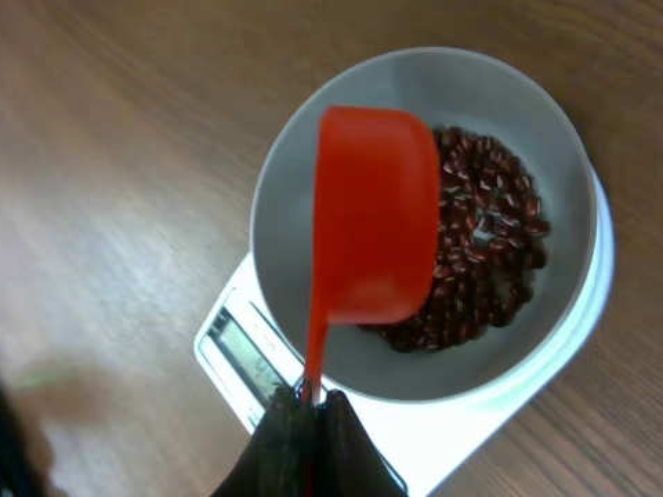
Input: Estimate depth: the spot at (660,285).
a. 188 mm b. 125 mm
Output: a
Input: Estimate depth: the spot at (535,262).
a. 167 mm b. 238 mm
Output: a
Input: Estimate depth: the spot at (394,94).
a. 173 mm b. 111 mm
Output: a
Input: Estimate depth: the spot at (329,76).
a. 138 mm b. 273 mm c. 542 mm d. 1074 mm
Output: b
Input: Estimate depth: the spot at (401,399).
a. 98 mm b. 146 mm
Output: b
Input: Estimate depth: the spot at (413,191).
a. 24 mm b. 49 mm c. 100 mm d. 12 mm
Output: c
